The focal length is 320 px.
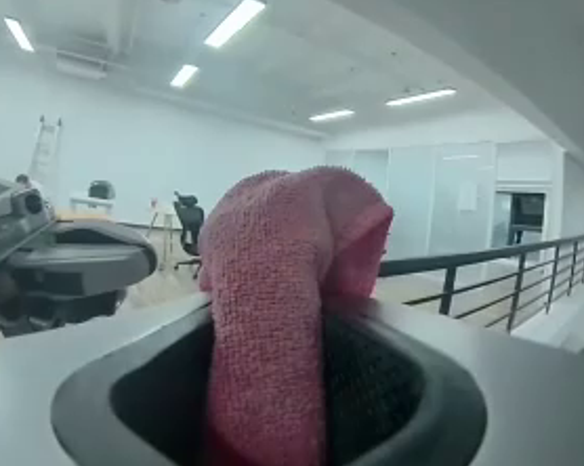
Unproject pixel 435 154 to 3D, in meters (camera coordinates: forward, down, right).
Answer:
(5.515, -1.349, 2.691)

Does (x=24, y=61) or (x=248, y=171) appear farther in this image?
(x=248, y=171)

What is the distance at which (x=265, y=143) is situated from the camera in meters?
7.319

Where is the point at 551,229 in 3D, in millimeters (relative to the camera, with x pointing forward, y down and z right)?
(3976, 170, 3702)

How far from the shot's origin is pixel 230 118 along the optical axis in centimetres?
673.2

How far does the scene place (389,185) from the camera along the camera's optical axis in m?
6.409

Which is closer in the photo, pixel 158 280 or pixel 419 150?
pixel 158 280

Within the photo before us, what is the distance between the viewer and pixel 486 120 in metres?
4.681

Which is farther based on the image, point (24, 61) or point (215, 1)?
point (24, 61)

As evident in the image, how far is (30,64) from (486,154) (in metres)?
8.526

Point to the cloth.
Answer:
[286, 263]

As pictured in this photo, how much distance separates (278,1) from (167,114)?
3.752m

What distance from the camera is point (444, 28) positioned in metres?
1.369

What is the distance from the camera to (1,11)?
10.145ft

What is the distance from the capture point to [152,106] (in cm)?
581.5

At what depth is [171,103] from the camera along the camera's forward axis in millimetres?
6002

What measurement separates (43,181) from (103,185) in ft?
7.734

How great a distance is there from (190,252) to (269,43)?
3535 mm
